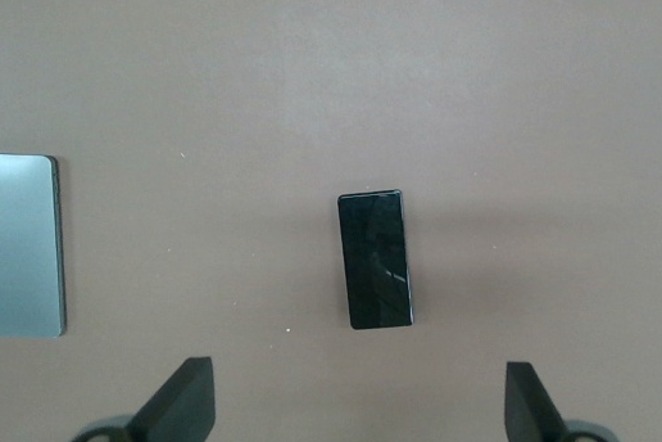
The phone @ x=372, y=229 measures 70 mm across.
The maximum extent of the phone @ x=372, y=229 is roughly 155 mm.
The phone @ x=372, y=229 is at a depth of 560 mm.
